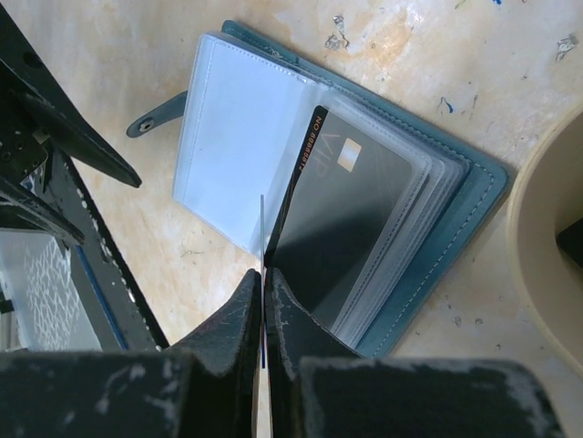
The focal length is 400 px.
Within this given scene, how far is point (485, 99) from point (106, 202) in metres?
0.341

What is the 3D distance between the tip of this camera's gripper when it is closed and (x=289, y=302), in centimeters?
4.3

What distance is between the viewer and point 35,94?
0.197m

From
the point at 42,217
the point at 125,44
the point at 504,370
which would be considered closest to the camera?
the point at 504,370

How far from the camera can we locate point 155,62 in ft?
0.886

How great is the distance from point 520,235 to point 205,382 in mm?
80

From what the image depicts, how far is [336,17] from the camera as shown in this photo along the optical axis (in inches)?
6.47

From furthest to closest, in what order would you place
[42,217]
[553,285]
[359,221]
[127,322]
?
[127,322] > [42,217] > [359,221] > [553,285]

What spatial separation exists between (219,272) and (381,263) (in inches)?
5.33

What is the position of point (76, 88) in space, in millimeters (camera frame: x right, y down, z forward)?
(-216, -131, 383)

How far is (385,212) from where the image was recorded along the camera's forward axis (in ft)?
0.463

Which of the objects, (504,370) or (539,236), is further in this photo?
(539,236)

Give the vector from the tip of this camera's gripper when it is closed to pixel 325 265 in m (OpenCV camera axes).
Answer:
(0.024, -0.002, 0.018)

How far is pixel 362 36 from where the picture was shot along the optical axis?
158 mm

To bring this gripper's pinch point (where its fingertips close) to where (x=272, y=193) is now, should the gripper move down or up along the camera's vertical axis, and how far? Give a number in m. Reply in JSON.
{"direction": "up", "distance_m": 0.034}

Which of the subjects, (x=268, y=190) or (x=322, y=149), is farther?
(x=268, y=190)

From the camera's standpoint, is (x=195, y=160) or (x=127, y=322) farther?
(x=127, y=322)

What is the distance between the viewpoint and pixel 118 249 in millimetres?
367

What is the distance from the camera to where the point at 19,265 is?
0.685 metres

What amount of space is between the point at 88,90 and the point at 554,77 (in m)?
0.369

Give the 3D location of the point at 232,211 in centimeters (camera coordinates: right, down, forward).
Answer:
(-3.2, -0.4, 21.0)

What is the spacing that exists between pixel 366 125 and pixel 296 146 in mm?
43

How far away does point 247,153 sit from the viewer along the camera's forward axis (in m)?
0.196

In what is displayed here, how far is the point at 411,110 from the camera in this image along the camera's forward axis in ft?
0.489

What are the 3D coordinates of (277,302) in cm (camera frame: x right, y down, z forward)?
(-0.4, 2.3, 10.6)

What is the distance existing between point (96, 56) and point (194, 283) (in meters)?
0.223

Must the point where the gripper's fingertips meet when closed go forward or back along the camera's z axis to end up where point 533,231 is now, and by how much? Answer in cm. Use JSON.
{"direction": "back", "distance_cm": 5.3}
